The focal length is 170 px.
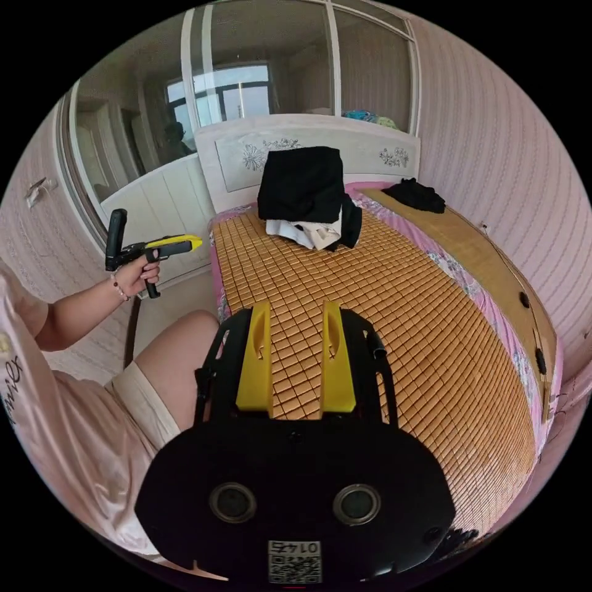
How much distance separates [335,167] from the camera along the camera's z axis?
40.7cm

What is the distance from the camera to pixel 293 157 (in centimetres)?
41.9

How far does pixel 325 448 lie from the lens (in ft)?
0.133

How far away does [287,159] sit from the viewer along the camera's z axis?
16.64 inches

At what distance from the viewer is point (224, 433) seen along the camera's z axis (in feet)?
0.143

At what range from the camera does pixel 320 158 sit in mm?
404

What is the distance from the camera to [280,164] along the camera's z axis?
428 millimetres
